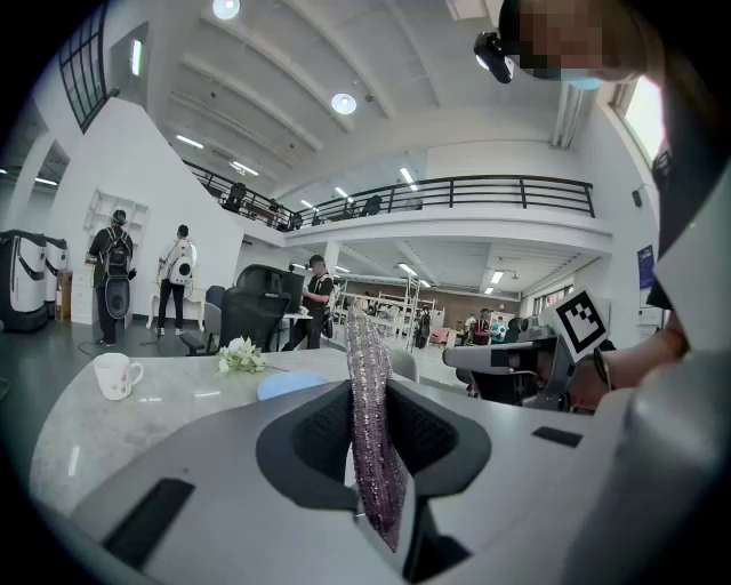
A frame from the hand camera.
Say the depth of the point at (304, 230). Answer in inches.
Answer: 175.5 in
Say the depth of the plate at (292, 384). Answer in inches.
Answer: 21.1 in
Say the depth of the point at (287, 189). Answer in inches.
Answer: 191.6 in
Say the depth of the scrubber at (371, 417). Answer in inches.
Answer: 3.5 in
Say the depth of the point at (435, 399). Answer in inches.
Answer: 2.9 in
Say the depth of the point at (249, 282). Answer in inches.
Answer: 34.8 in
